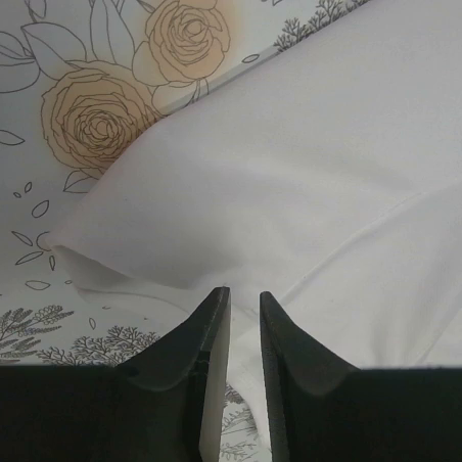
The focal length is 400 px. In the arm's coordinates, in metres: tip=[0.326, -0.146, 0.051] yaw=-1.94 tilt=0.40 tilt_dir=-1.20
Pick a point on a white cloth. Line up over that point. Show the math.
White cloth: at (381, 179)
Spot straight below the gripper: (223, 256)
Error right in the image ~ 0.072 m
Error up in the image ~ 0.026 m
Image right, in the arm's axes = (cos(yaw), sin(yaw)) = (cos(-1.94), sin(-1.94)) = (-0.361, -0.933)
Image up, in the arm's axes = (-sin(yaw), cos(yaw)) = (0.933, -0.361)
Move = error right * image right + error up * image up = 0.072 * (-0.361, -0.933) + 0.026 * (0.933, -0.361) = (-0.002, -0.077) m
Goal = tip + move = (0.326, -0.146) + (-0.002, -0.077) = (0.324, -0.223) m
Length of the move = sqrt((-0.002)**2 + (-0.077)**2) = 0.077 m
Lined up before the move (within 0.02 m)? 0.077 >= 0.02, so no
